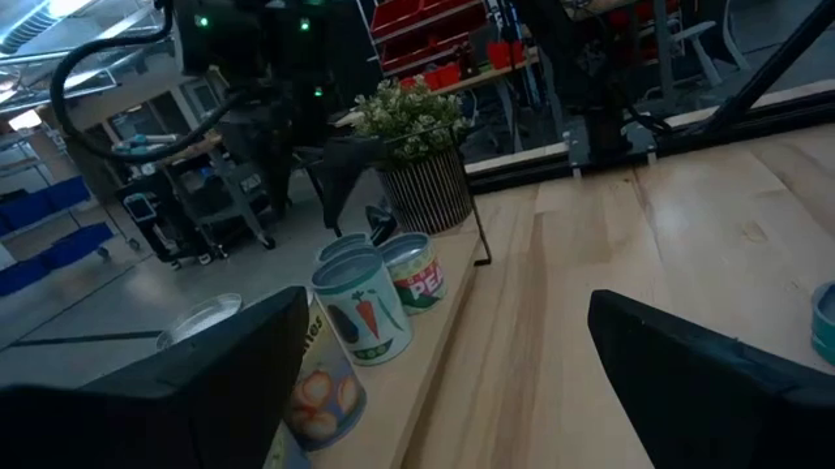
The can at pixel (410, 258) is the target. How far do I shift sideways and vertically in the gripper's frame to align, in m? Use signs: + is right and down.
(-0.020, 0.096)
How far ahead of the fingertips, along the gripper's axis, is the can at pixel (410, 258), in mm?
267
